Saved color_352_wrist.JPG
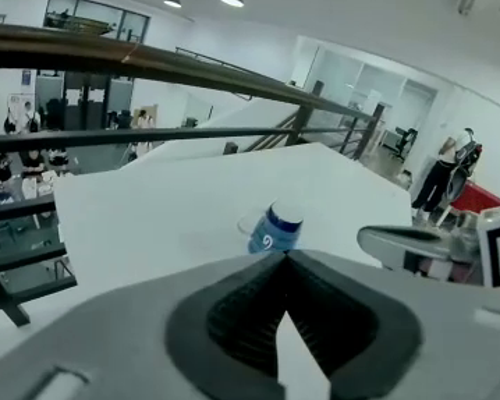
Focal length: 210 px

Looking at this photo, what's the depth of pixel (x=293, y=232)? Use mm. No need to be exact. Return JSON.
{"result_mm": 326}
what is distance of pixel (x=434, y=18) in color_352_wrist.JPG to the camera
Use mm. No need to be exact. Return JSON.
{"result_mm": 1834}
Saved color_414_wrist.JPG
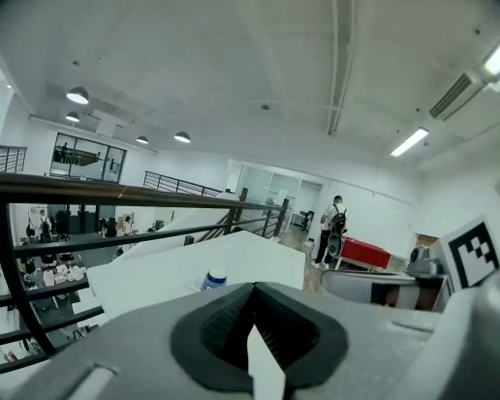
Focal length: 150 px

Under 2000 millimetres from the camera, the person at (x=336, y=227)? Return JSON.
{"result": false}
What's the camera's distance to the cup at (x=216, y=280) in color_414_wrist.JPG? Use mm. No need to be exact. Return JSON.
{"result_mm": 379}
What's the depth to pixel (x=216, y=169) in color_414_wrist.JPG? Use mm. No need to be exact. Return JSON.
{"result_mm": 5057}
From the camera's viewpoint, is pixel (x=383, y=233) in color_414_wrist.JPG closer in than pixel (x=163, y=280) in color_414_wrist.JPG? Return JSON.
{"result": false}
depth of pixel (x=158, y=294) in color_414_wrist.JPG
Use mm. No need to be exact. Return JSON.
{"result_mm": 341}
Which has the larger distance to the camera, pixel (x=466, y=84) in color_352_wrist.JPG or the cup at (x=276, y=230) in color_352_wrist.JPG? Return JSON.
{"result": "pixel (x=466, y=84) in color_352_wrist.JPG"}
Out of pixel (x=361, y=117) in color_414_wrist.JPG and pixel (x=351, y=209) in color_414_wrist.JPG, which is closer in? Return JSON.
{"result": "pixel (x=361, y=117) in color_414_wrist.JPG"}
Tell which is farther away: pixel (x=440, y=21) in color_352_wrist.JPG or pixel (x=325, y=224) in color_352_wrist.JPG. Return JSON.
{"result": "pixel (x=440, y=21) in color_352_wrist.JPG"}
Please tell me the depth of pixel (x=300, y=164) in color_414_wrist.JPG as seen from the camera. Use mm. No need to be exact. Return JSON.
{"result_mm": 4048}
